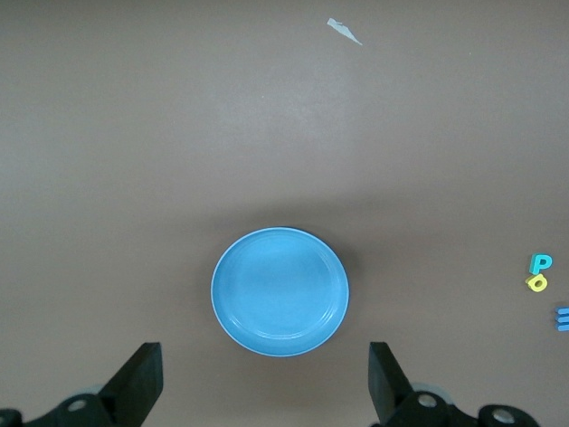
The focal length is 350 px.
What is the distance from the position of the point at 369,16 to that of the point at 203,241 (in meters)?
0.379

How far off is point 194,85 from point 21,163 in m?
0.273

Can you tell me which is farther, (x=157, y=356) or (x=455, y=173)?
(x=455, y=173)

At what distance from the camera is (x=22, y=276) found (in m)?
0.530

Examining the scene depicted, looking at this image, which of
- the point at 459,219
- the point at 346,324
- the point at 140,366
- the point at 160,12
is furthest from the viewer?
the point at 346,324

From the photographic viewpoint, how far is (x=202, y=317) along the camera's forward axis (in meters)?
0.534

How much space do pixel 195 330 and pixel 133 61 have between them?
0.395 m

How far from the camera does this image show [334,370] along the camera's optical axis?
544 mm

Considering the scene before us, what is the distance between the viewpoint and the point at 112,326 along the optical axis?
54.1 cm

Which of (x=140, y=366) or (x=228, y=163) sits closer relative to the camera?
(x=140, y=366)

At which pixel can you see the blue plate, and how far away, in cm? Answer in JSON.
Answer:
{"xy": [279, 290], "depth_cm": 51.7}

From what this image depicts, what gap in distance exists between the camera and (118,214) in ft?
1.671

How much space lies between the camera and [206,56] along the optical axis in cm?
46.8

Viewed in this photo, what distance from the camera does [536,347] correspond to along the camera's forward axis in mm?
528

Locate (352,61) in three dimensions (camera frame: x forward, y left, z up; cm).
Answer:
(46.4, -9.0, 20.2)

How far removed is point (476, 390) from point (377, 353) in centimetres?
53.5

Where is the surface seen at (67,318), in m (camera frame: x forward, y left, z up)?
(0.541, 0.336, -0.163)

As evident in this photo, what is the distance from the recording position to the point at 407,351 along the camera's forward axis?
21.05 inches
